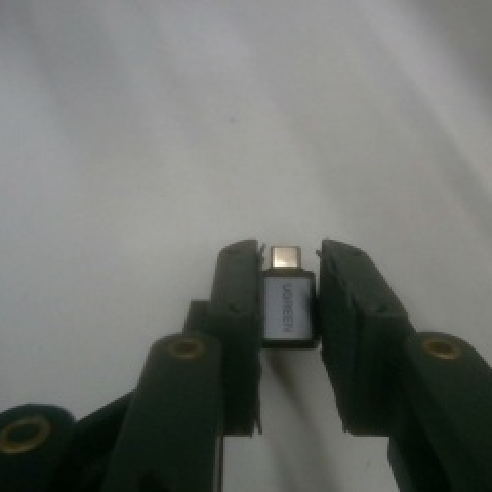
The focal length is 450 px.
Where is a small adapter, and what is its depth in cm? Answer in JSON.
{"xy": [288, 281], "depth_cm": 9.0}
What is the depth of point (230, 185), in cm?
13.8
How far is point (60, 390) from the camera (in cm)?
11.6
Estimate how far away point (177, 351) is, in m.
0.068
